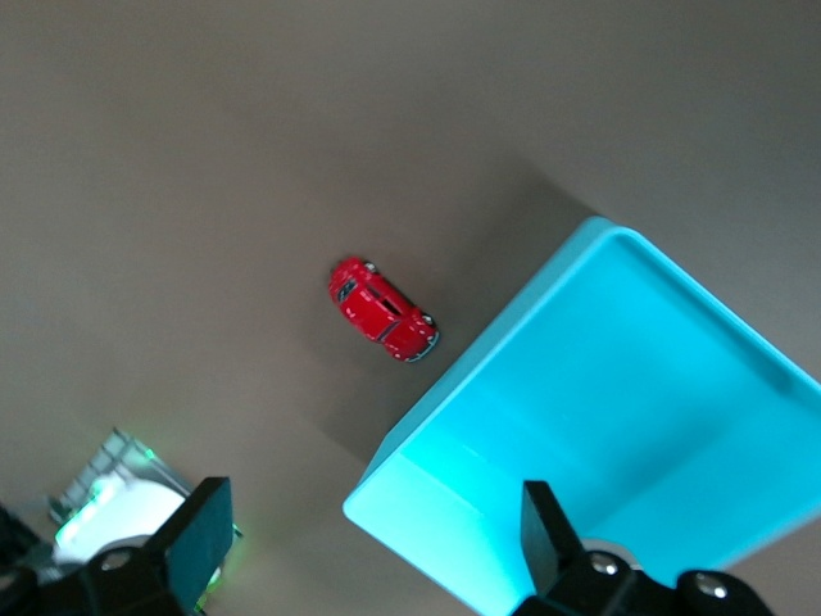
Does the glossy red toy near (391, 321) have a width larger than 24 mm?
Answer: yep
